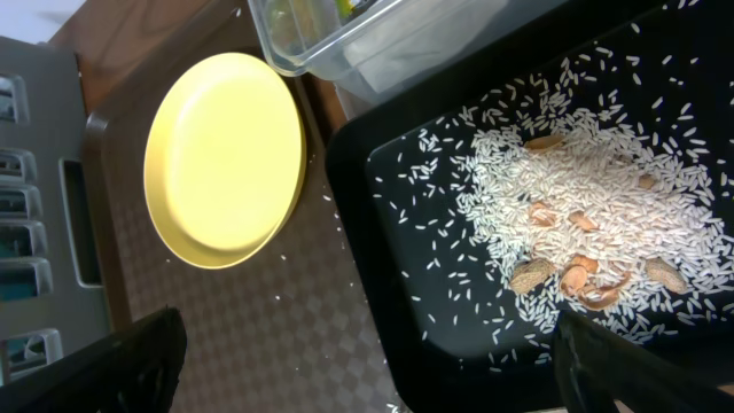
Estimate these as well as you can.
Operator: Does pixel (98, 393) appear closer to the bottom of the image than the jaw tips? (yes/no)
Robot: yes
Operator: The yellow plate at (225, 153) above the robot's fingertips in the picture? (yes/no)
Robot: yes
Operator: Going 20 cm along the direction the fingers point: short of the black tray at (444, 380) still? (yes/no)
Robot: no
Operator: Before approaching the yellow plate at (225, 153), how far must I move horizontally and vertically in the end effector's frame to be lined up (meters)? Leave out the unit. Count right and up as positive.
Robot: [-0.125, -0.024]
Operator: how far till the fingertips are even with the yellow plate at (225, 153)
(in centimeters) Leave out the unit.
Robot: 24.8
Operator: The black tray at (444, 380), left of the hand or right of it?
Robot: right
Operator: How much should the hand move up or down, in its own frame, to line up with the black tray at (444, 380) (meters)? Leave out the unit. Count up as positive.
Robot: -0.131
